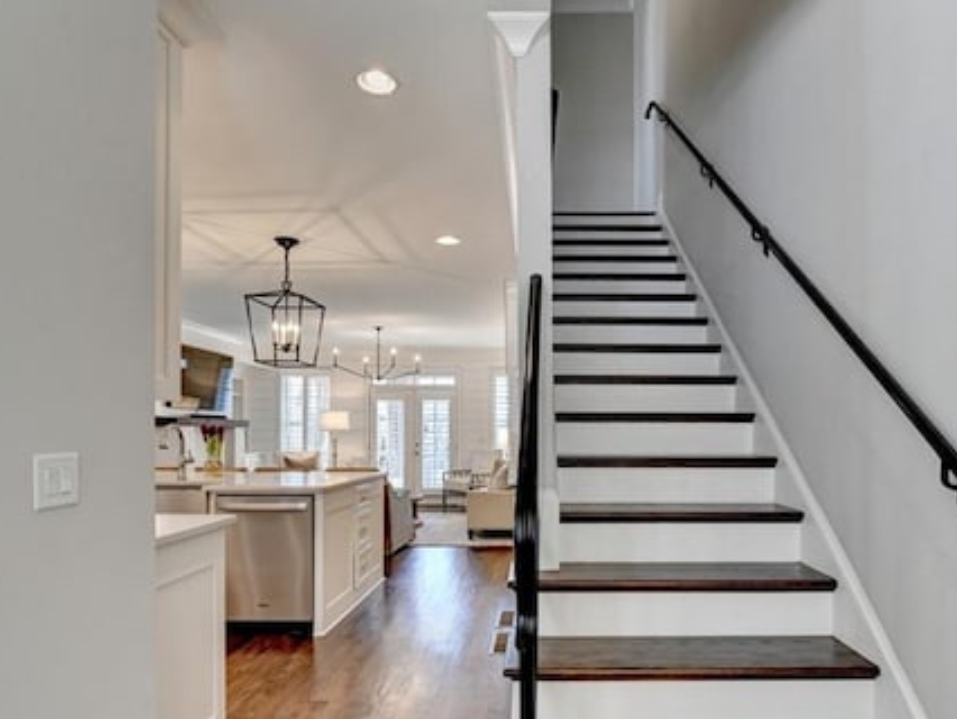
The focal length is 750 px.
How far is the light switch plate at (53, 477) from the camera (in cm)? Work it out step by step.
Opposite edges: (56, 452), (56, 509)
Actual size ≈ 12.5 cm
Apparent size = 509 - 452 = 57 px
Depth = focal length · actual size / apparent size = 750 · 12.5 / 57 = 164.5 cm
